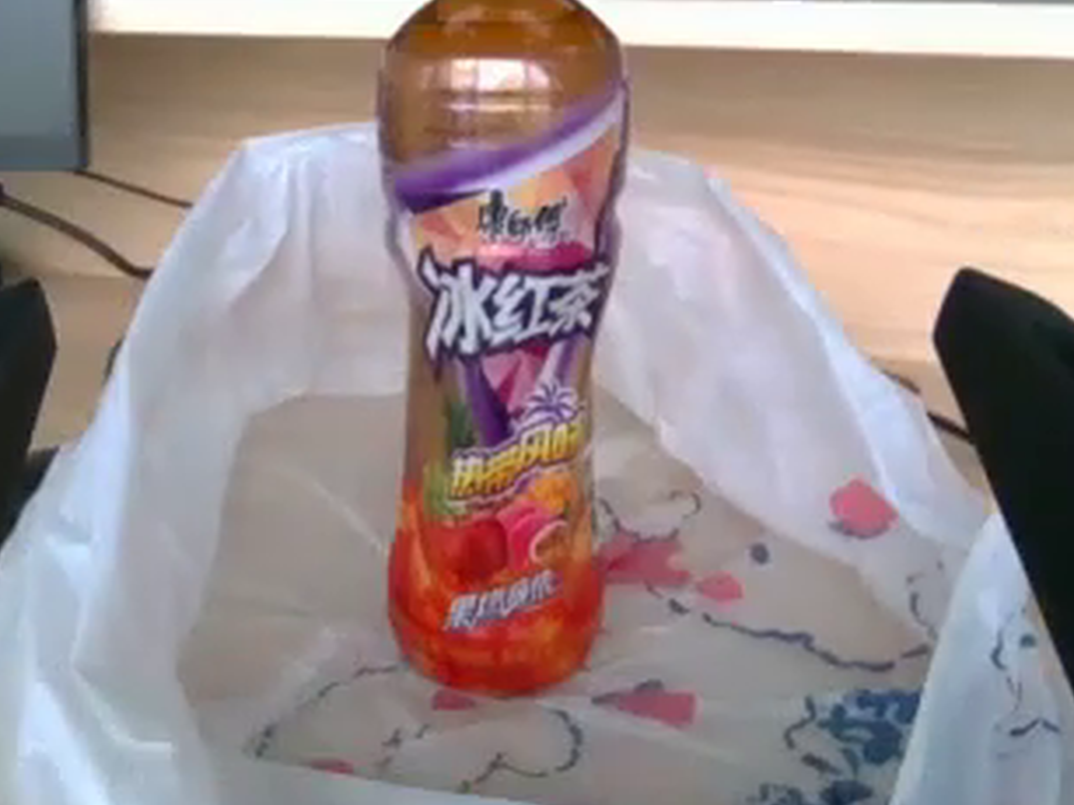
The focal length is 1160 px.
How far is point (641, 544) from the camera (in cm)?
40.8
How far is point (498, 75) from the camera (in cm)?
27.7
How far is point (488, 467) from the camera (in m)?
0.31
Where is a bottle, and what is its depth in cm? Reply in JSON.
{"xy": [505, 288], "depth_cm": 28.9}
